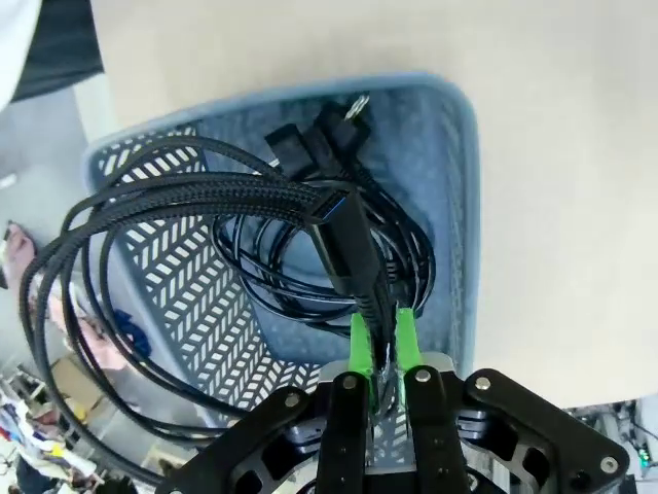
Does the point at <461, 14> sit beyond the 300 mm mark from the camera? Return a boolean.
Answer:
False
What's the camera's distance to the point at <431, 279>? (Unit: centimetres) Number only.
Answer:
28.9
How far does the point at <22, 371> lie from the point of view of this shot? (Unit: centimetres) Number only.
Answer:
236.8
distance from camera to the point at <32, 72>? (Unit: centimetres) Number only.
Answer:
28.8
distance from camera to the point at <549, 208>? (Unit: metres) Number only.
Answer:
0.260
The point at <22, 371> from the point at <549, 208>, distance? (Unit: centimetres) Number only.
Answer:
375.0
